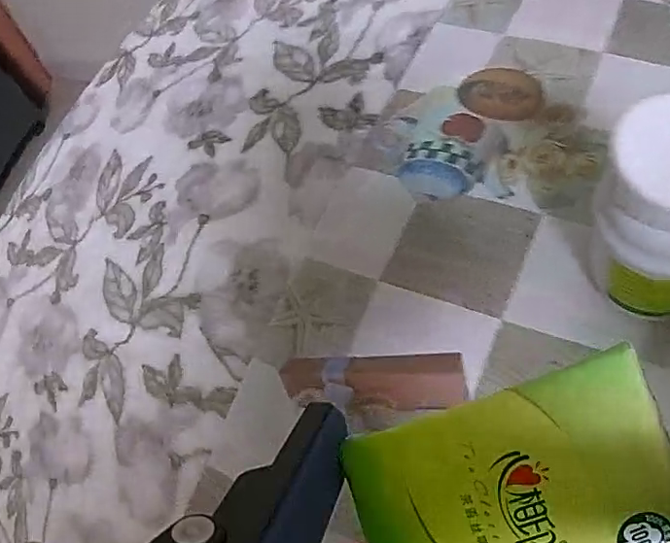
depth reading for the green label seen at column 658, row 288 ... 208 mm
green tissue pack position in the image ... column 529, row 487
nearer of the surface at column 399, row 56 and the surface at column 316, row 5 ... the surface at column 399, row 56
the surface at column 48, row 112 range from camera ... 1350 mm
